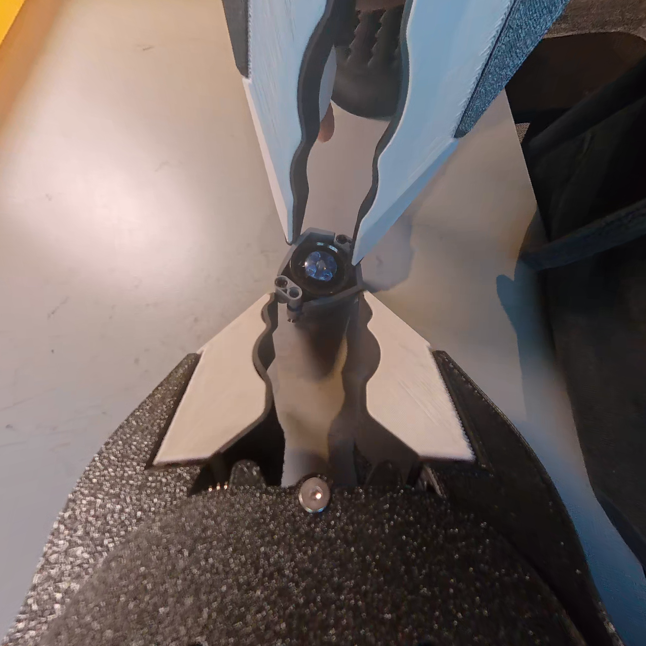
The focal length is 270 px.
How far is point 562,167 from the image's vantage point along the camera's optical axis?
0.516ft

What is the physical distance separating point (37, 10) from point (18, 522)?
0.417 m

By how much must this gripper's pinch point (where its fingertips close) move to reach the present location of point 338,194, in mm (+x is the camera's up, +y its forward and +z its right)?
(73, 32, 10)

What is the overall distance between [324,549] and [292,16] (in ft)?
0.429

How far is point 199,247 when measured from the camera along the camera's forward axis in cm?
17.9

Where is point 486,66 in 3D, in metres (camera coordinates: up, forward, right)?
(0.071, 0.075, 0.045)

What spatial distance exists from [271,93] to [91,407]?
0.597 ft

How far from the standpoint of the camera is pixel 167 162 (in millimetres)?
198

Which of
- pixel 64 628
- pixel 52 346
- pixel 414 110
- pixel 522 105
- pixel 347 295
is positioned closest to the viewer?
pixel 64 628

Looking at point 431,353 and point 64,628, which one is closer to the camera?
point 64,628

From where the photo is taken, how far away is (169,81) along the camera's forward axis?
0.219 m

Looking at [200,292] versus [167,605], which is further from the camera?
[200,292]

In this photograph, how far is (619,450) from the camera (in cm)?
10.5

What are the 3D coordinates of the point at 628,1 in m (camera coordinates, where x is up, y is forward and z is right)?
(1.410, 1.190, 1.340)

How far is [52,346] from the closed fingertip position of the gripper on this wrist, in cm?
16.8

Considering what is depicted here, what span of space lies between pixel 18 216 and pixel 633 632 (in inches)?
16.34

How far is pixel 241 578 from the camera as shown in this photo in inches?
1.65

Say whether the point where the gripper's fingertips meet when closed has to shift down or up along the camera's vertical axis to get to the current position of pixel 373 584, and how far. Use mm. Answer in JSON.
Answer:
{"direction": "down", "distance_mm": 55}

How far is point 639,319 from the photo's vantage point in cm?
10.2

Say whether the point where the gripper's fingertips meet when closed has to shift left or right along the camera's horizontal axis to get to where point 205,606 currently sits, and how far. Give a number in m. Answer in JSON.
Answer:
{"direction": "left", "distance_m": 0.017}

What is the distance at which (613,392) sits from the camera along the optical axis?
0.353ft

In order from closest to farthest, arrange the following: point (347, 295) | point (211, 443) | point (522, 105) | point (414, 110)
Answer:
1. point (211, 443)
2. point (414, 110)
3. point (347, 295)
4. point (522, 105)

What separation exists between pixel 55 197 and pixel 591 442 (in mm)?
349

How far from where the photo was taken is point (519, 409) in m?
0.145

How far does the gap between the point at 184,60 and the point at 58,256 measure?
0.189 metres

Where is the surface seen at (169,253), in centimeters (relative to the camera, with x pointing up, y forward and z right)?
(4.6, 17.9, -10.1)

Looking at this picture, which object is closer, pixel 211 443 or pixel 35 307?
pixel 211 443
